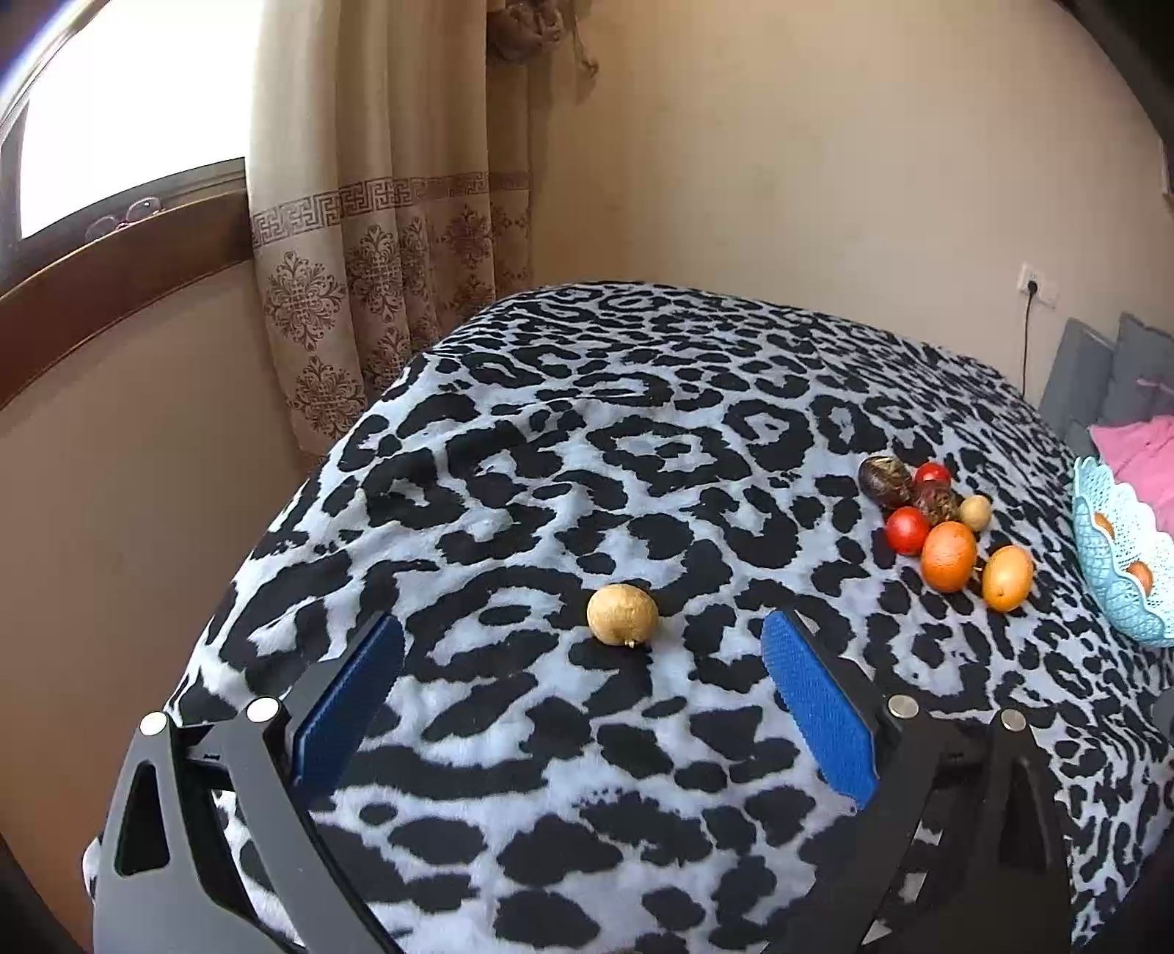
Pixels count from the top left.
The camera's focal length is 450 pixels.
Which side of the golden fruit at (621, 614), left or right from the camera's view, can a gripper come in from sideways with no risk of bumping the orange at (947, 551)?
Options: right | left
left
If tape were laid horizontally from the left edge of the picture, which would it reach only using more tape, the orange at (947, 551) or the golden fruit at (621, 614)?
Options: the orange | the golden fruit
the orange
